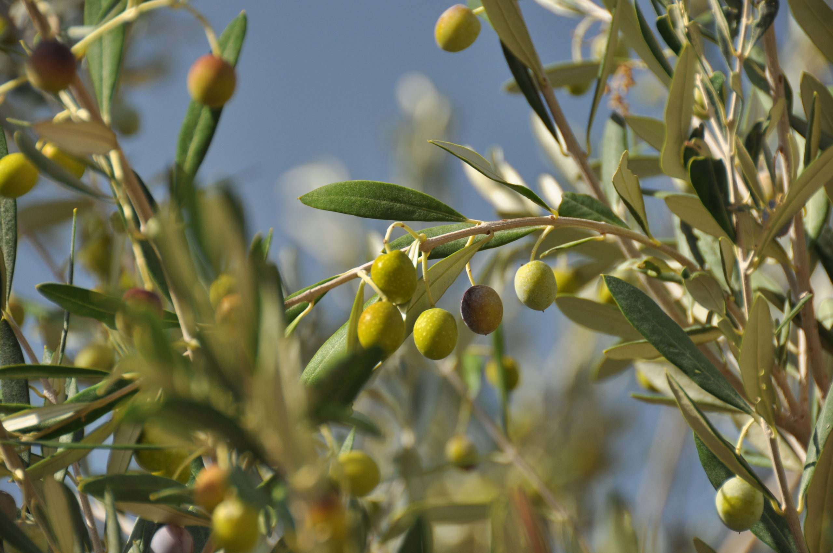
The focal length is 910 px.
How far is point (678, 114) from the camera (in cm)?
33.9
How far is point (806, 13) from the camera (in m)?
0.382
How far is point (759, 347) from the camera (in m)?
0.313
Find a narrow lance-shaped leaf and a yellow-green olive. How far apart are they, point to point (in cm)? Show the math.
Narrow lance-shaped leaf: pixel (205, 115), depth ≈ 32.4 cm
Yellow-green olive: pixel (739, 504), depth ≈ 32.4 cm
Difference in the image plane ≈ 23.5 cm
Depth difference = 32.4 − 32.4 = 0.0 cm
Total distance = √(difference in the image plane² + depth difference²) = √(23.5² + 0.0²) = 23.5 cm
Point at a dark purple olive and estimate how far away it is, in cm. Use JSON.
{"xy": [481, 309], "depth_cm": 33.3}
